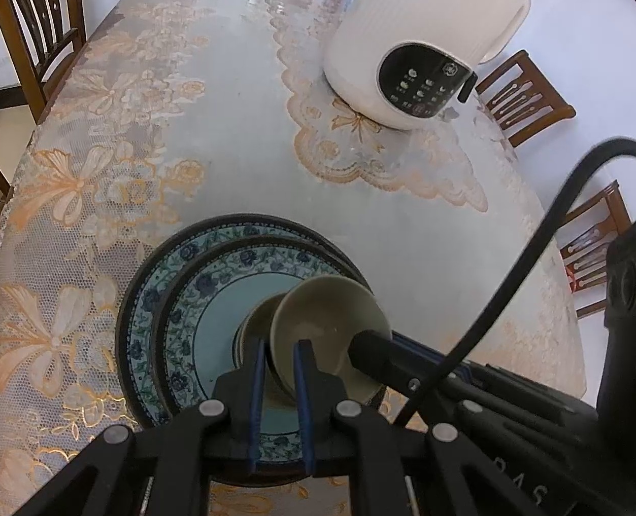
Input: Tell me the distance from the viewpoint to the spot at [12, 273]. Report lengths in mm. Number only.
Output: 138
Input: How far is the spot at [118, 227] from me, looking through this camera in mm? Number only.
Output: 187
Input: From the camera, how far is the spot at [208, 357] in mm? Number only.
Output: 168
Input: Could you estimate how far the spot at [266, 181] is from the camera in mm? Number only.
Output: 254
